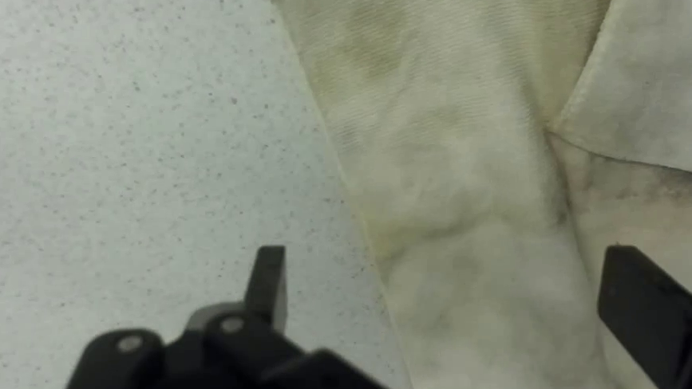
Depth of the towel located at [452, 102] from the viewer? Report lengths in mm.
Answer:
about 291 mm
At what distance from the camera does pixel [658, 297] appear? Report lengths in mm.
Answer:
about 134 mm
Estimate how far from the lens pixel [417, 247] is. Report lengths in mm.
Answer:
about 323 mm
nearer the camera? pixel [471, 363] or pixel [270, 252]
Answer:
pixel [270, 252]
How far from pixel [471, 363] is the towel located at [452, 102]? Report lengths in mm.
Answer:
about 160 mm
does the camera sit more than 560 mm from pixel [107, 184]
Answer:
no
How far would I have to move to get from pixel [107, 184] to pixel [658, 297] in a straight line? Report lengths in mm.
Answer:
about 268 mm
